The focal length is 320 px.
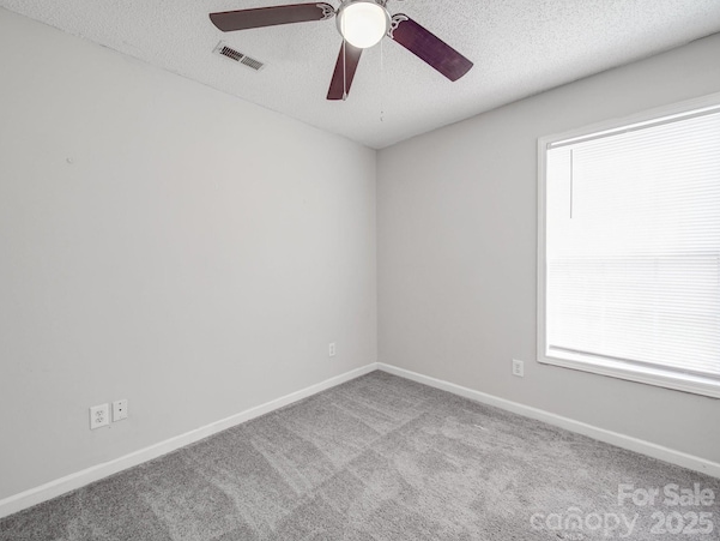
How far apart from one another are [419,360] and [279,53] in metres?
2.82

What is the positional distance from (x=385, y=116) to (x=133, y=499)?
10.1 feet

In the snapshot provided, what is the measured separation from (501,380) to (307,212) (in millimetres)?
2216

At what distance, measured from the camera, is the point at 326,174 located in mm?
3069

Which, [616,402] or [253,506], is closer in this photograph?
[253,506]

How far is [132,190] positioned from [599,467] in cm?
328

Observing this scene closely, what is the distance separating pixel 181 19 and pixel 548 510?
3.11 m

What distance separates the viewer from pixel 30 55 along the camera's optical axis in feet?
5.28

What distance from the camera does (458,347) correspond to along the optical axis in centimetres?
294

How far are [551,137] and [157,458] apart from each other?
11.4 ft

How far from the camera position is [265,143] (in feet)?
8.46

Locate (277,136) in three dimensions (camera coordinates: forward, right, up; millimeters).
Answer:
(2657, -698, 1135)

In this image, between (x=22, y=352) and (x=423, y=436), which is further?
(x=423, y=436)

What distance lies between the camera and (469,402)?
2784 mm

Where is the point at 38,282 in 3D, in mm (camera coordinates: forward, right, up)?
(1640, -1668, -60)

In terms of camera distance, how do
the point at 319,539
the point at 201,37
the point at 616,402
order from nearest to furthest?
1. the point at 319,539
2. the point at 201,37
3. the point at 616,402

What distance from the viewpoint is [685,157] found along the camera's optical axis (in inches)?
74.4

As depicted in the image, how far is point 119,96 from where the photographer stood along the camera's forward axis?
6.14 ft

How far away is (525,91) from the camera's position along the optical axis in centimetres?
236

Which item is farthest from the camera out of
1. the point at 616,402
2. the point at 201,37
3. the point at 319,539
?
the point at 616,402

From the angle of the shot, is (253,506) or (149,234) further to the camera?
(149,234)

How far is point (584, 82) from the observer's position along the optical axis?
2.20 meters

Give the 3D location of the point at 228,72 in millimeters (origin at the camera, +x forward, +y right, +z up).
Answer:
(2085, -876, 1316)
